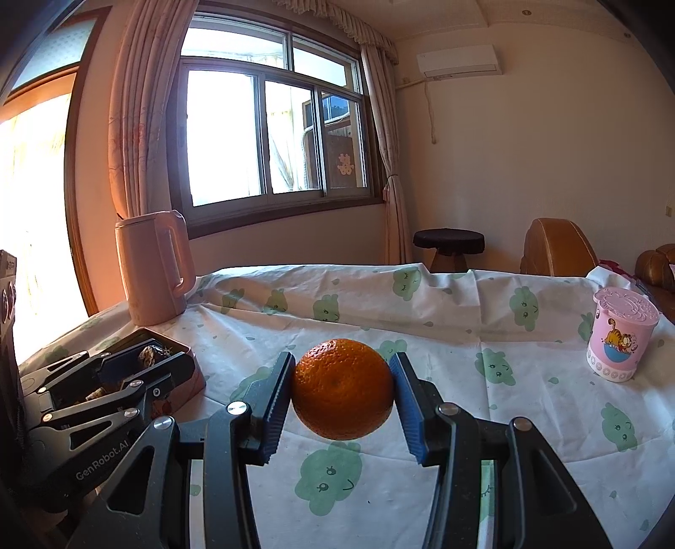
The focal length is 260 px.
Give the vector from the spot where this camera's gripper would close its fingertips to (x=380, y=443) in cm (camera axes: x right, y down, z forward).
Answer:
(3.1, 8.3, 4.9)

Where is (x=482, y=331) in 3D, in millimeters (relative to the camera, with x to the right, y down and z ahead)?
(183, 52, 294)

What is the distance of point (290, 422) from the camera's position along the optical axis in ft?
0.67

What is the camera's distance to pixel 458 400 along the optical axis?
0.20 m

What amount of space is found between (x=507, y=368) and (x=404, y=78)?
2837 mm

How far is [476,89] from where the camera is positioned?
1575 mm

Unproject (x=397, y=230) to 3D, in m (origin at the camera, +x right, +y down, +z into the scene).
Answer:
(0.513, -0.547, 2.261)

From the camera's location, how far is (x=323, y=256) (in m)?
1.82

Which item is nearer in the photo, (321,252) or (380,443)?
(380,443)

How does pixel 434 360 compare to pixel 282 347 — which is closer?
pixel 434 360

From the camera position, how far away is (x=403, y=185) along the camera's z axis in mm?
2347

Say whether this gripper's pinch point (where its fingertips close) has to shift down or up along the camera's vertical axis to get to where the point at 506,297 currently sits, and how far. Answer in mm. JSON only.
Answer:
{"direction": "up", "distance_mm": 27}

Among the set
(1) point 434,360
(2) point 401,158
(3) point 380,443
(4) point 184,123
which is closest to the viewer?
(3) point 380,443

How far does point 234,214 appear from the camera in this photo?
1274mm

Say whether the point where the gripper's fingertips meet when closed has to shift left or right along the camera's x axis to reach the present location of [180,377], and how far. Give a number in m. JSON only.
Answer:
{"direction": "left", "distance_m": 0.101}

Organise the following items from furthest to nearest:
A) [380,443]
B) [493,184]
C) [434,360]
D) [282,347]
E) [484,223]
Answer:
1. [484,223]
2. [493,184]
3. [282,347]
4. [434,360]
5. [380,443]

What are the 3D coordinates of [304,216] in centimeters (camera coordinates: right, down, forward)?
(-23.1, -48.7, 162.7)

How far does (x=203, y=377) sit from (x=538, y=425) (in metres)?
0.34

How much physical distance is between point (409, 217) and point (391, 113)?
3.481 ft

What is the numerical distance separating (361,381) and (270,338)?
0.27 metres

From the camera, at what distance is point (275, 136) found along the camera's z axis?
4.751 ft

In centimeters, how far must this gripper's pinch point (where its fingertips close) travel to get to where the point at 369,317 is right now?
22.9

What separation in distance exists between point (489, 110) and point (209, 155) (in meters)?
2.26

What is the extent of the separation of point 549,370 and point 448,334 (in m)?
0.14

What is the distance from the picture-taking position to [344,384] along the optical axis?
0.10 meters

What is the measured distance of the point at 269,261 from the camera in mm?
1485

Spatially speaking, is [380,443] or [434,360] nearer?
[380,443]
